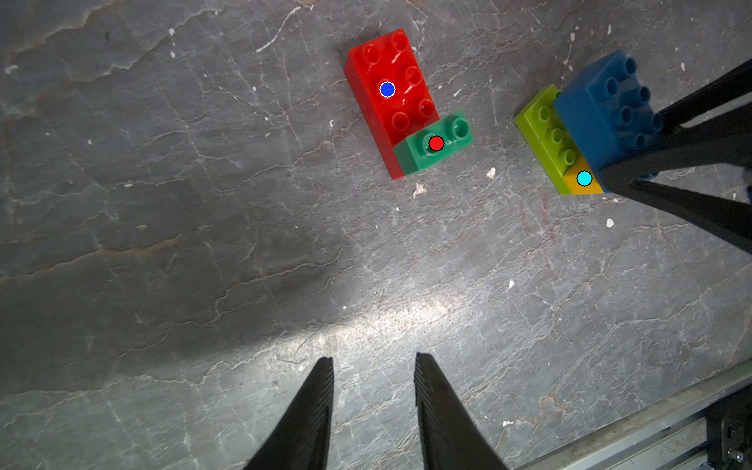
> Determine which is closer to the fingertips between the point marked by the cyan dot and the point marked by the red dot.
The point marked by the red dot.
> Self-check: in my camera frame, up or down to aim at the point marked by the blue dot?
Up.
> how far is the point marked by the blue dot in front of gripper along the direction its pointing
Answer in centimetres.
8.2 cm.
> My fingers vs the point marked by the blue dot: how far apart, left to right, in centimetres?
Right by 0.7 cm.
